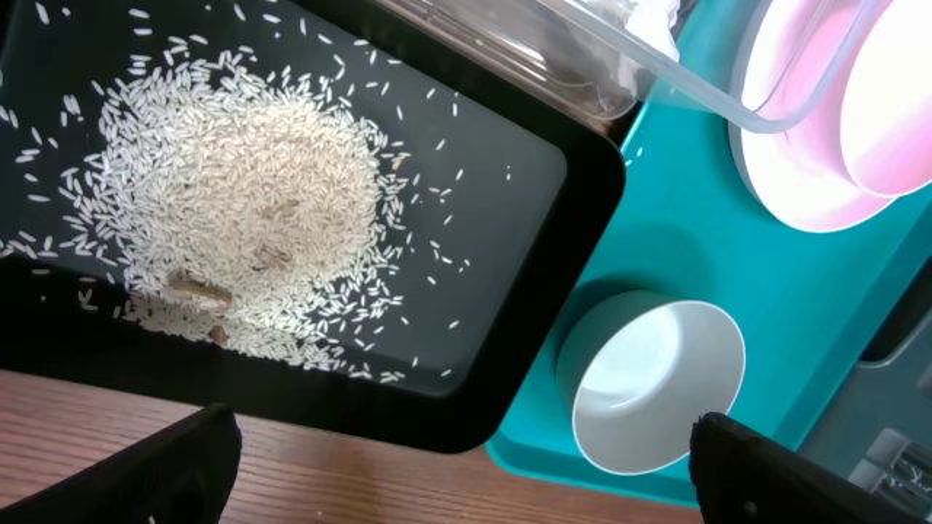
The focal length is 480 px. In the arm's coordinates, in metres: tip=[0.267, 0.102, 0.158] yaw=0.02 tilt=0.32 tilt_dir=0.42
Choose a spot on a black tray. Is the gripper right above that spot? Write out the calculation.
Black tray: at (529, 223)
Going straight down, the gripper lands at: (372, 227)
Gap right in the image ≈ 0.089 m
Gap up in the image ≈ -0.004 m
Image right, in the arm's axes = (cos(yaw), sin(yaw)) = (cos(0.02), sin(0.02)) = (1.000, 0.020)
Image up, in the arm's axes = (-sin(yaw), cos(yaw)) = (-0.020, 1.000)
Move = gap right × image right + gap up × image up = 0.089 × (1.000, 0.020) + (-0.004) × (-0.020, 1.000) = (0.089, -0.002) m
Goal = tip + move = (0.267, 0.102) + (0.089, -0.002) = (0.356, 0.100) m
Length of the move = √(0.089² + (-0.002)²) = 0.089 m
Lined up (within 0.02 m)? 0.089 ≥ 0.02, so no
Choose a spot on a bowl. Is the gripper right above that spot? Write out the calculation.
Bowl: at (651, 351)
Going straight down, the gripper lands at: (372, 227)
Gap right in the image ≈ 0.184 m
Gap up in the image ≈ -0.101 m
Image right, in the arm's axes = (cos(yaw), sin(yaw)) = (cos(0.02), sin(0.02)) = (1.000, 0.020)
Image up, in the arm's axes = (-sin(yaw), cos(yaw)) = (-0.020, 1.000)
Move = gap right × image right + gap up × image up = 0.184 × (1.000, 0.020) + (-0.101) × (-0.020, 1.000) = (0.186, -0.097) m
Goal = tip + move = (0.267, 0.102) + (0.186, -0.097) = (0.453, 0.005) m
Length of the move = √(0.186² + (-0.097)²) = 0.210 m
Lined up (within 0.02 m)? 0.210 ≥ 0.02, so no
